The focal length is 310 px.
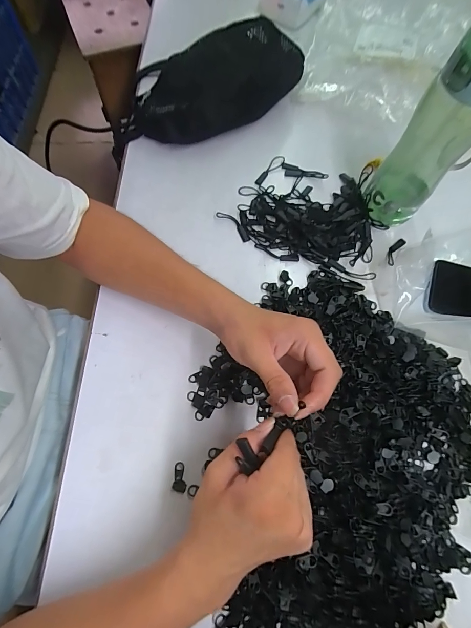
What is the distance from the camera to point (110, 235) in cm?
32.4

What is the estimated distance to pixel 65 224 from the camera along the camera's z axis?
30.2 cm

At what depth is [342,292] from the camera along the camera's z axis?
38.9 centimetres

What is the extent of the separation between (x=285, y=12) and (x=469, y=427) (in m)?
0.73

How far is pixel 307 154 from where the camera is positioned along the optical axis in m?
0.54

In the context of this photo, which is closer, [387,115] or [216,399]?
[216,399]

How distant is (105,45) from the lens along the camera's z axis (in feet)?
3.01

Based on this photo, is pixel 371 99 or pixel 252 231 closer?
pixel 252 231

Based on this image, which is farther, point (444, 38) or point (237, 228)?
point (444, 38)

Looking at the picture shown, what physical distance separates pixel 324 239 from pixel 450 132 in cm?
16.7

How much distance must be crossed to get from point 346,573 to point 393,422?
14.2 centimetres

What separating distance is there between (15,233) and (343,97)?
19.02 inches

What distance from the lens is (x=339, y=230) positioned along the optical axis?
0.42m

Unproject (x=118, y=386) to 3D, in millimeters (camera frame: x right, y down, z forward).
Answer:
(-130, 81, 340)

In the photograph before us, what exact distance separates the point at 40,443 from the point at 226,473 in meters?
0.25

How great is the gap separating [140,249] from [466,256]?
1.367 feet

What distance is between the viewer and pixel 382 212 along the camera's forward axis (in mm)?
431

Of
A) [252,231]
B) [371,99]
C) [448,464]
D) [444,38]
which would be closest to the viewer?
[448,464]

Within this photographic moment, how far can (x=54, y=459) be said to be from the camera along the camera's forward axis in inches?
14.42

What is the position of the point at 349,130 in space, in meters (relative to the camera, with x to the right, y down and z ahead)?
(0.183, -0.294, 0.522)

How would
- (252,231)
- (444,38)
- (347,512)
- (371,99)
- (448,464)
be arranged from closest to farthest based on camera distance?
(347,512)
(448,464)
(252,231)
(371,99)
(444,38)

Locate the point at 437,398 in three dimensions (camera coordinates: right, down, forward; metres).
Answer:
(0.215, 0.091, 0.343)

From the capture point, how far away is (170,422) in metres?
0.33
